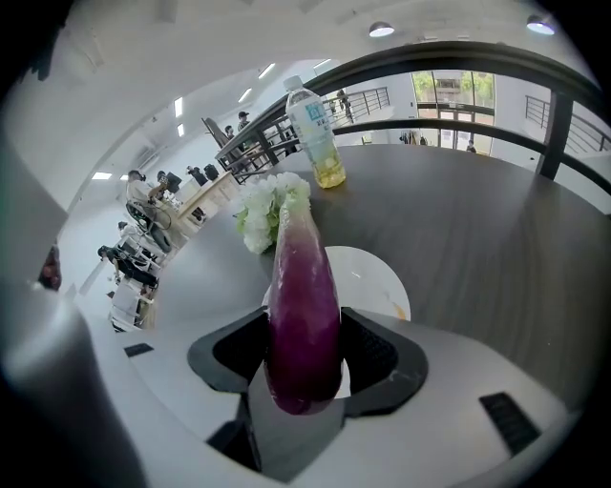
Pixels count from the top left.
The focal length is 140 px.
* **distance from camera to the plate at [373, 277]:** 13.6 centimeters
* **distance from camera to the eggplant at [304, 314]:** 6.6 centimeters
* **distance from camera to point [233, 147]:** 134.7 centimeters
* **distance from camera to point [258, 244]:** 22.4 centimeters
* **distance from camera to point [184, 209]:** 132.7 centimeters
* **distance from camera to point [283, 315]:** 6.8 centimeters
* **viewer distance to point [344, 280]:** 15.1 centimeters
